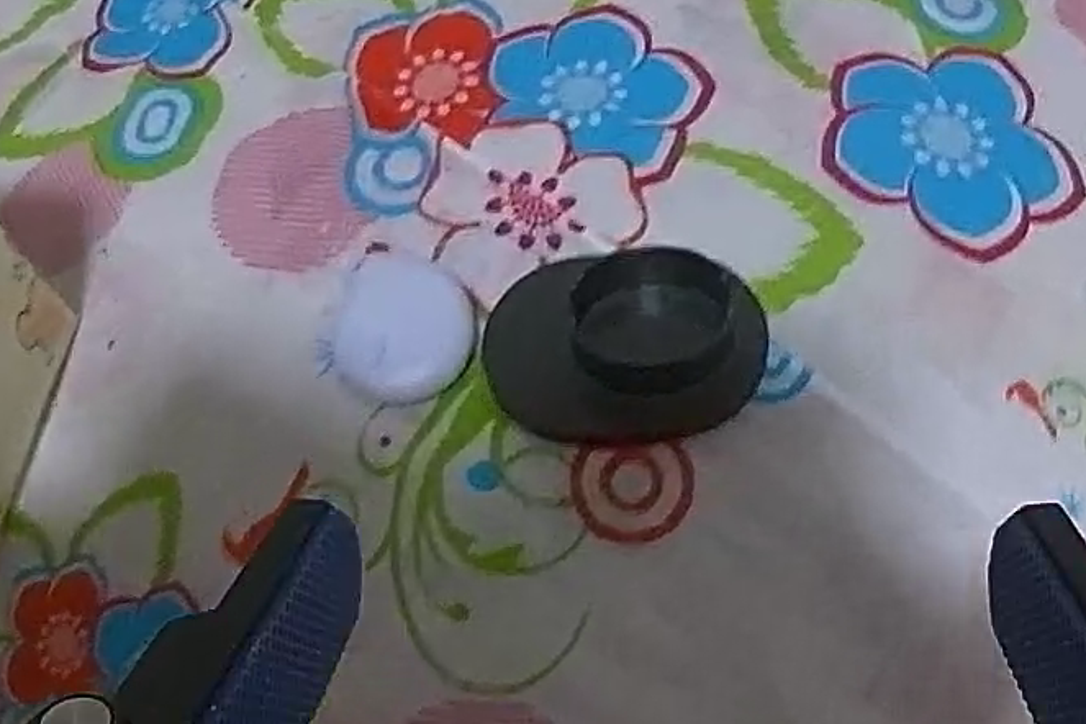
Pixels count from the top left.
**Question:** I'm curious how long the black round holder is. Tell me briefly.
**Answer:** 2.8 inches or so.

**Question:** How wide is the black round holder from the gripper's point of view? Tell me briefly.
**Answer:** Approximately 1.9 inches.

**Question:** I'm wondering how far the pale lilac pebble-shaped gadget at 402,325 is from the black round holder at 639,341. Tell me briefly.
**Answer:** Just about 2.4 inches.

**Question:** the depth at the black round holder? Tell me briefly.
**Answer:** Depth: 9.5 inches.

